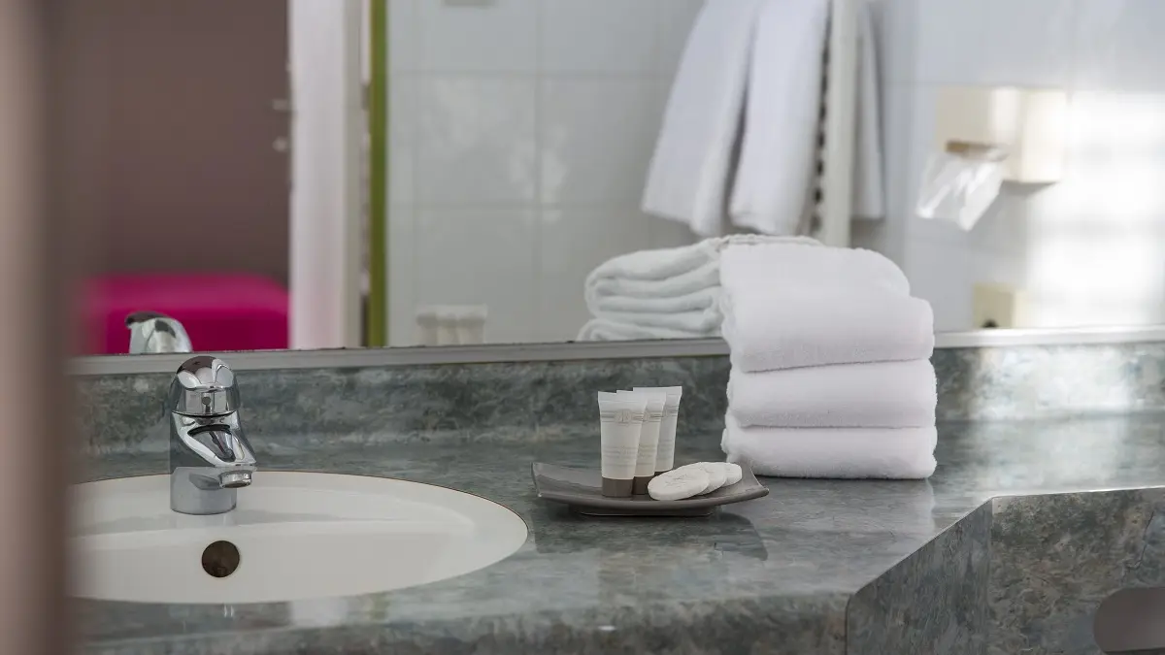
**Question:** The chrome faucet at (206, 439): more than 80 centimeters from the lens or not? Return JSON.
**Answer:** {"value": true}

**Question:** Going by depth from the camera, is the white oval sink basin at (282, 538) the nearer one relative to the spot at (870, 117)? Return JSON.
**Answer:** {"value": true}

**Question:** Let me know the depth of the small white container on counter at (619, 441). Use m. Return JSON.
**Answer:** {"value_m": 1.681}

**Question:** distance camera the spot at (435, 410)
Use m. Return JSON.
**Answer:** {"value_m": 2.001}

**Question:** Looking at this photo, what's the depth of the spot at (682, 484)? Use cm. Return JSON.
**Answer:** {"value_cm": 168.5}

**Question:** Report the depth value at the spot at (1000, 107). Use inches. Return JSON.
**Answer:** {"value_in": 84.9}

